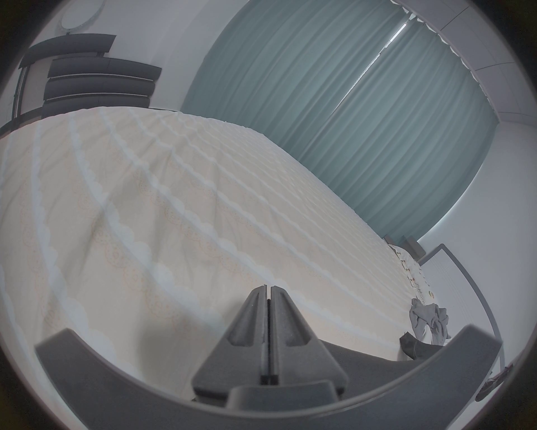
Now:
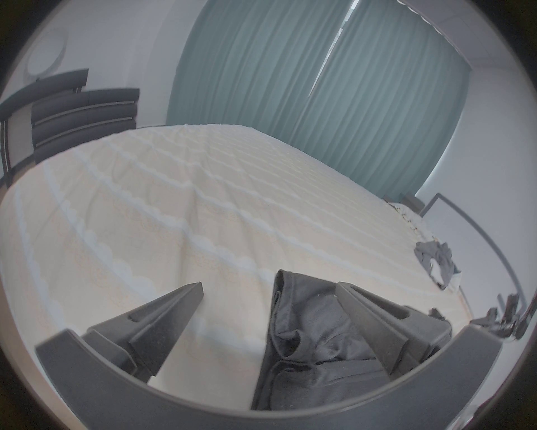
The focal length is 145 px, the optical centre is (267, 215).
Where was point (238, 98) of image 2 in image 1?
[257, 101]
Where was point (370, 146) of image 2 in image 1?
[383, 181]
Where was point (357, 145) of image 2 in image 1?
[370, 178]
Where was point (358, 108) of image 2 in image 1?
[379, 139]
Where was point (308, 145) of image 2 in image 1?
[318, 166]
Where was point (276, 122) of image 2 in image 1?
[290, 135]
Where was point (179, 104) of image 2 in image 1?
[197, 94]
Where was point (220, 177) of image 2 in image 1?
[166, 191]
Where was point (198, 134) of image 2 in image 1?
[186, 125]
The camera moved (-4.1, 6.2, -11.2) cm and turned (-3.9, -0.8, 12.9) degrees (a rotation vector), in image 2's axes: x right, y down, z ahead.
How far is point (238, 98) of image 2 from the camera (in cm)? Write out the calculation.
Same point in image 1: (257, 101)
Lens distortion: too large to triangulate
Depth by eye ≈ 125.1 cm
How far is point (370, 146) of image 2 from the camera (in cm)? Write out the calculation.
Same point in image 1: (383, 181)
Lens distortion: too large to triangulate
Depth by eye ≈ 121.0 cm
